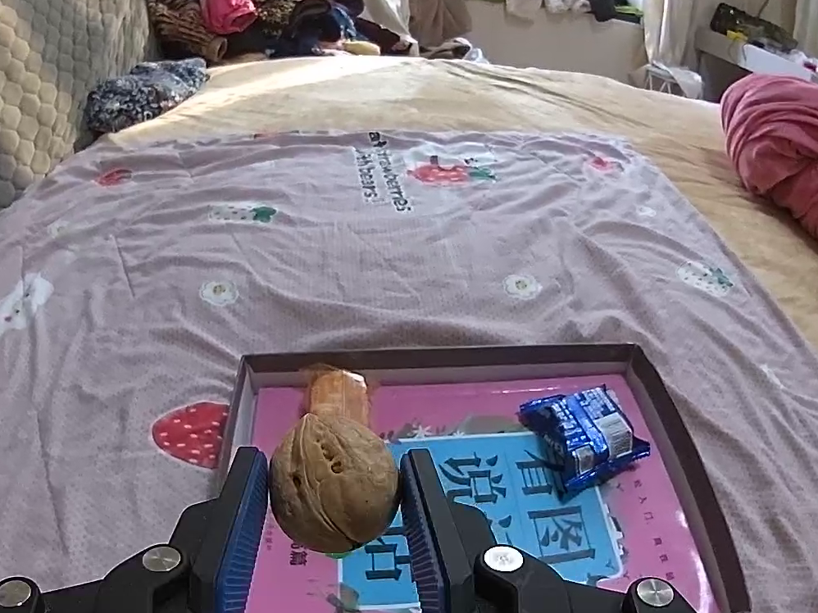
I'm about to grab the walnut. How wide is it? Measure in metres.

0.030

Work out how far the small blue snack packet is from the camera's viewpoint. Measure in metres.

0.298

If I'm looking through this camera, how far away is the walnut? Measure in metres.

0.110

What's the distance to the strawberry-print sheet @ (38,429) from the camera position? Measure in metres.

0.334

